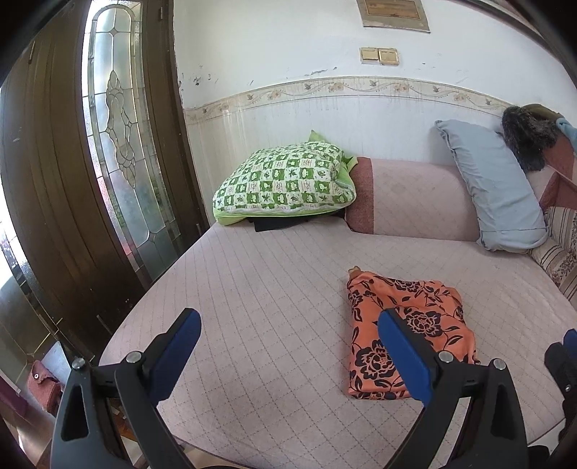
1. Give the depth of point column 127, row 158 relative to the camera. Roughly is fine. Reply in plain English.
The depth is 72 centimetres.
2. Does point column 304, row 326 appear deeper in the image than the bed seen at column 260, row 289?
no
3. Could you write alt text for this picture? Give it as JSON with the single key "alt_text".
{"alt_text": "Blue-tipped gripper fingers in front of a large pale padded surface with a green and white pillow, a light blue pillow and an orange floral cushion."}
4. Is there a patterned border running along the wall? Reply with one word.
Yes
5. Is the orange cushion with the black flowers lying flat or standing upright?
It is lying flat.
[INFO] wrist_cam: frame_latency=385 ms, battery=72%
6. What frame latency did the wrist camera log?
The logged frame latency was 385 ms.
